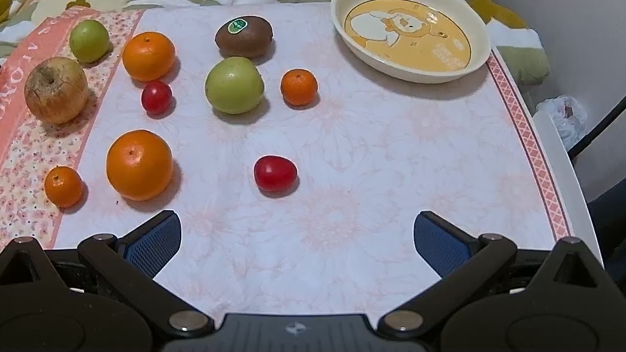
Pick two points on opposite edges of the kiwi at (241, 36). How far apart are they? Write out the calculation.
Physical size ~ 6.2 cm
Edges: (216, 34), (272, 39)
Apparent size = sqrt((272 - 216)**2 + (39 - 34)**2) = 56 px
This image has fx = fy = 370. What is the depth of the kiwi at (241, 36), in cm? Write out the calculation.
Depth = focal length * physical size / apparent size = 370 * 6.2 / 56 = 41.0 cm
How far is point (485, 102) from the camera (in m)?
0.37
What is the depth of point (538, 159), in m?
0.31
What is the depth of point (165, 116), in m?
0.35
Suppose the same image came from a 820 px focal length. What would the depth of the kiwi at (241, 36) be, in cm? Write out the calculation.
Depth = focal length * physical size / apparent size = 820 * 6.2 / 56 = 90.8 cm
